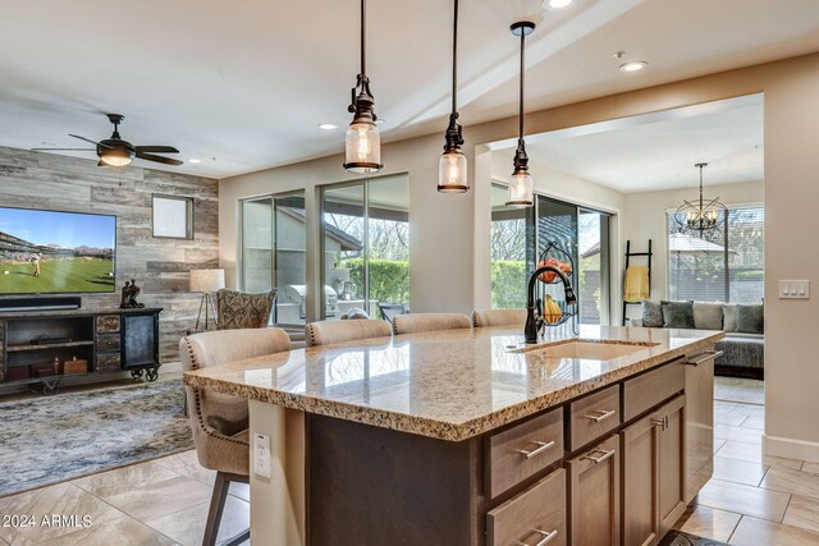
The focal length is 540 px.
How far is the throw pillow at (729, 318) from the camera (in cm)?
699.8
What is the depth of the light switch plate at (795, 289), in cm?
347.4
